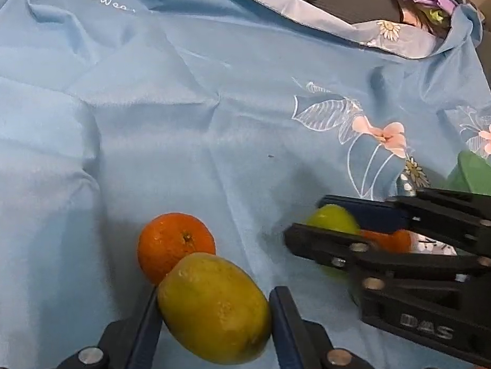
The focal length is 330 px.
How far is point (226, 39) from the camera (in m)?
0.400
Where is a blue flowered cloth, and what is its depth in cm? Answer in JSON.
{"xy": [60, 130], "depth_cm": 17.8}
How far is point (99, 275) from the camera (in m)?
0.138
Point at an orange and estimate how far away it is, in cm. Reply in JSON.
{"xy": [175, 242], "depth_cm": 15.7}
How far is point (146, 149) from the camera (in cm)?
23.1
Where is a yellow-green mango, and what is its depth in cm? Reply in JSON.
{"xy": [215, 315], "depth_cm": 9.9}
